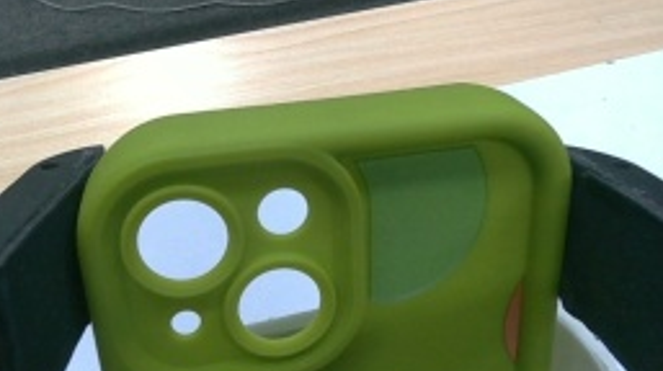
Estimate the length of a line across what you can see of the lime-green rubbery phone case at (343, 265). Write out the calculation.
Actual size ≈ 7.4 cm
Edge pixels: (81, 265), (558, 265)
Size in pixels = 558 − 81 = 477 px
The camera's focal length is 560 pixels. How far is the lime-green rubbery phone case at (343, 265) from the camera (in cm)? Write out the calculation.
Depth = focal length × actual size ÷ size in pixels = 560 × 7.4 ÷ 477 = 8.7 cm
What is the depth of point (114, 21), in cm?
137.9
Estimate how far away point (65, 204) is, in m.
0.080
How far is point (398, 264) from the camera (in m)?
0.087
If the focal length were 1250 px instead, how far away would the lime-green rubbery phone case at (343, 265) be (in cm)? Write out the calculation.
Depth = focal length × actual size ÷ size in pixels = 1250 × 7.4 ÷ 477 = 19.4 cm
